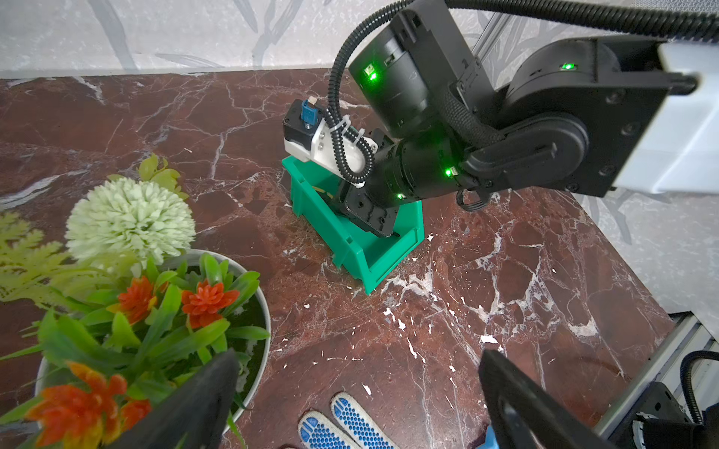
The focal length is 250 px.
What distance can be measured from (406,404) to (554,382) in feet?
0.758

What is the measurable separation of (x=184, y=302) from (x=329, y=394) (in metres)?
0.203

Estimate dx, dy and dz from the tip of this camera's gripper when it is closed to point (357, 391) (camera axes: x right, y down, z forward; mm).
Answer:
(0, 130, 194)

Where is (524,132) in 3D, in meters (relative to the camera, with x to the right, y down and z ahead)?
(0.087, -0.044, 0.131)

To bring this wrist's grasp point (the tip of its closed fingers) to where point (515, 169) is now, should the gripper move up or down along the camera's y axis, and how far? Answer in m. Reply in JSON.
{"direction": "up", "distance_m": 0.080}

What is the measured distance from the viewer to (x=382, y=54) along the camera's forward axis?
0.160 metres

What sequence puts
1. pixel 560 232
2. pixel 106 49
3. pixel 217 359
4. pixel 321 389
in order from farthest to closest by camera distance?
pixel 560 232 > pixel 106 49 > pixel 321 389 > pixel 217 359

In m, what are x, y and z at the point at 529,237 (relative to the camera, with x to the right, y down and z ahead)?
(0.321, 0.026, 0.471)

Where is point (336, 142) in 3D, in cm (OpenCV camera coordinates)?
(-1.8, -6.3, 21.2)

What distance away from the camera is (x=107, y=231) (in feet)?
0.488

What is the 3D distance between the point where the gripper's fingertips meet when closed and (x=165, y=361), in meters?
0.093

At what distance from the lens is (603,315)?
435 millimetres

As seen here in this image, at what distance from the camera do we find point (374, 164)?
0.240 metres

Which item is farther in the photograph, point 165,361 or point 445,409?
point 445,409

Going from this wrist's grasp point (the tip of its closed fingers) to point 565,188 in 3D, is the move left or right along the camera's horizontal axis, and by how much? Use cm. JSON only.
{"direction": "right", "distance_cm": 12.4}

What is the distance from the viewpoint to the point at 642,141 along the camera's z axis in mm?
119

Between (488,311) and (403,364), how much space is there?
16.0cm

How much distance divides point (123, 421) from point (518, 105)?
0.727 ft

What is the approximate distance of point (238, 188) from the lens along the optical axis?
0.357 metres

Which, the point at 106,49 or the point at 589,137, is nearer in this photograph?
the point at 589,137

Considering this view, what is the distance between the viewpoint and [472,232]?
0.439m

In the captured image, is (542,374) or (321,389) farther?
(542,374)

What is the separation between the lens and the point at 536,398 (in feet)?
0.224

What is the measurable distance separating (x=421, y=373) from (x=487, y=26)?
796 millimetres

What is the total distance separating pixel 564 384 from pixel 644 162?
0.374 meters

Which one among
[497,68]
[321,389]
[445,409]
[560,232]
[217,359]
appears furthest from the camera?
[497,68]

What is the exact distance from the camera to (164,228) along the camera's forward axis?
166 millimetres
